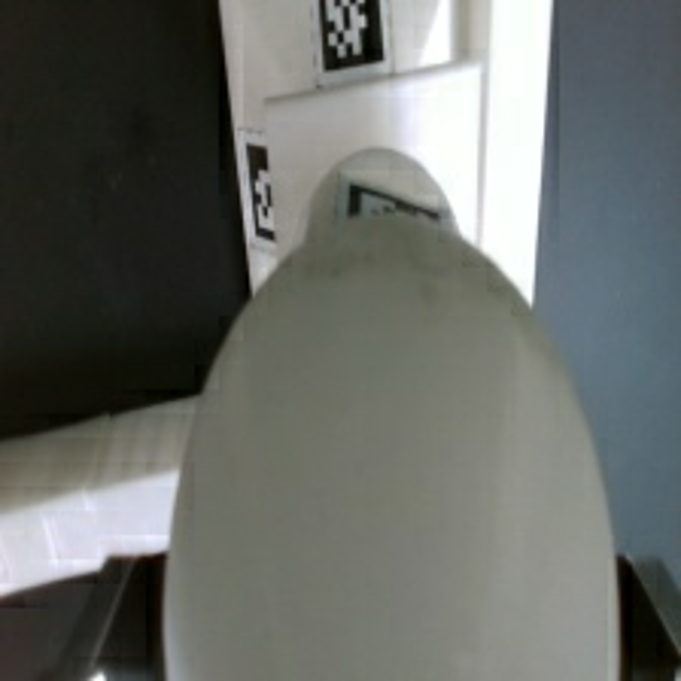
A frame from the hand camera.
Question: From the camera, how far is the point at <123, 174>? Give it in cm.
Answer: 17.7 centimeters

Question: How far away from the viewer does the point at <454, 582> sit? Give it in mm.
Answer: 63 millimeters

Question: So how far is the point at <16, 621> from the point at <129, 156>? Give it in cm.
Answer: 14.0 centimeters

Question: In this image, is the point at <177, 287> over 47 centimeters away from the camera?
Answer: No

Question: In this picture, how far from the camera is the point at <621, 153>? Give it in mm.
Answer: 202 millimeters

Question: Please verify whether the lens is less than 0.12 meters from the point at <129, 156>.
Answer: No

